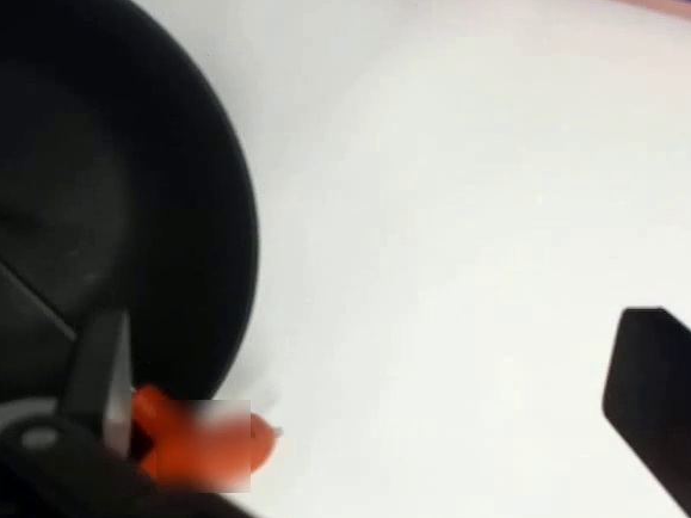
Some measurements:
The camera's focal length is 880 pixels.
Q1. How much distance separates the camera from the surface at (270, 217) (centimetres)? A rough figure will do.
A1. About 32cm from the camera.

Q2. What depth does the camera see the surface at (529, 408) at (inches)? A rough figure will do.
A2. 14in or so.

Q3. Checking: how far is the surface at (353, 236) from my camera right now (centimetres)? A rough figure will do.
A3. Estimated at 33cm.

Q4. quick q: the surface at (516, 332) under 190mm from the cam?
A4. No

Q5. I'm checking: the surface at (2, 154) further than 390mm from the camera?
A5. No

